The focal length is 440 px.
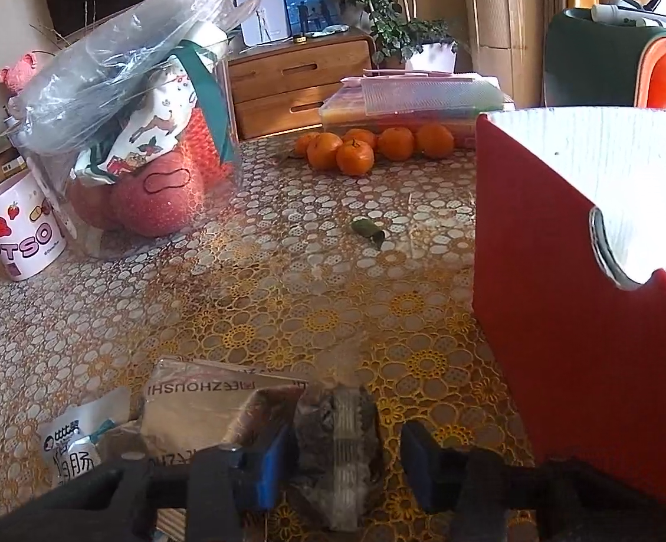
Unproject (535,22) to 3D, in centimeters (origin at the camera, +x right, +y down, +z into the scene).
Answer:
(69.7, -90.6, 126.2)

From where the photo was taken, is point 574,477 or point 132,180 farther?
point 132,180

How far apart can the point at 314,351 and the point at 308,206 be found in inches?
6.55

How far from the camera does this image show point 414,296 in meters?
0.254

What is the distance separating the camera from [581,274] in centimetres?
11.2

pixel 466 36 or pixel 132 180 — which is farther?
pixel 466 36

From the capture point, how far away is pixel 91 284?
13.37 inches

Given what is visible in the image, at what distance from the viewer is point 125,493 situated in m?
0.069

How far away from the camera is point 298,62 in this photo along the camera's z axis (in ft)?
4.761

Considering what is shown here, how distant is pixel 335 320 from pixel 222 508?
18.4 cm

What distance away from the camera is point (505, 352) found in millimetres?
188

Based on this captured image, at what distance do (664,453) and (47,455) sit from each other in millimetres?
259

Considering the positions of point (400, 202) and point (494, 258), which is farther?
point (400, 202)

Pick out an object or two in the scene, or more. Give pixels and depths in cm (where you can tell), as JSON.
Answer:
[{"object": "small dark clear-wrapped packet", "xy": [337, 447]}, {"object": "red cardboard box", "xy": [591, 348], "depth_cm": 11.0}]

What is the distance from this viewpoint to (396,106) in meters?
0.412

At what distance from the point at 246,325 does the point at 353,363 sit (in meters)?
0.075

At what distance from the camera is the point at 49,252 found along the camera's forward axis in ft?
1.286

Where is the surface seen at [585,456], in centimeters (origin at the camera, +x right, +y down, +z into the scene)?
(8.1, 5.7, 11.4)
